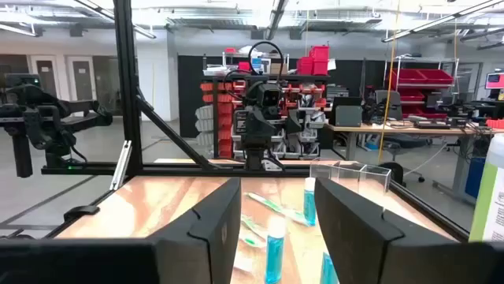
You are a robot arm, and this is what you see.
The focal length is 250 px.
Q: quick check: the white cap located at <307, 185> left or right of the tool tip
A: right
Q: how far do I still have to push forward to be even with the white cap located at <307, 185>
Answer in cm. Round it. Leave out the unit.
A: 33
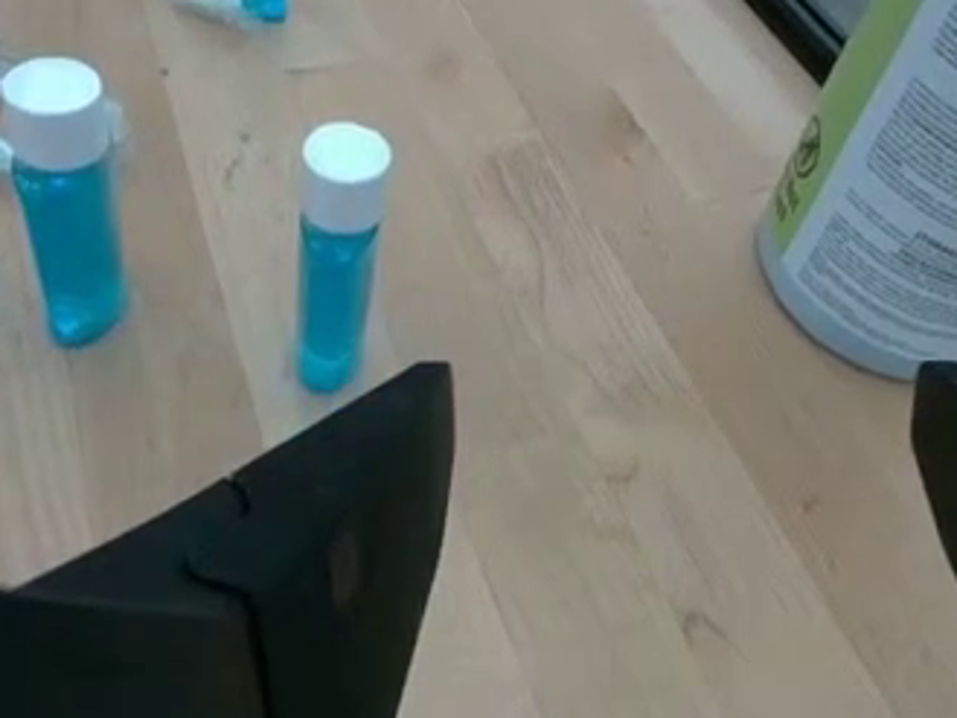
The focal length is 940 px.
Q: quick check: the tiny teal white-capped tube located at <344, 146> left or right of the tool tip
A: left
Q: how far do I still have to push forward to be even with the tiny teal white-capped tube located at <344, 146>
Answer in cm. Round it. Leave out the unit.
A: 14
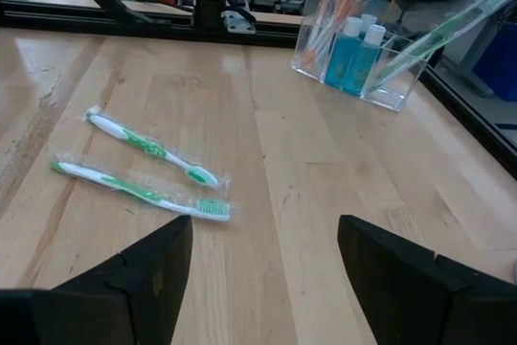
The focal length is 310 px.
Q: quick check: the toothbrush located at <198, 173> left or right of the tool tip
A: left
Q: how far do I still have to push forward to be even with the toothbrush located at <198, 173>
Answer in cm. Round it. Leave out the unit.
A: 18
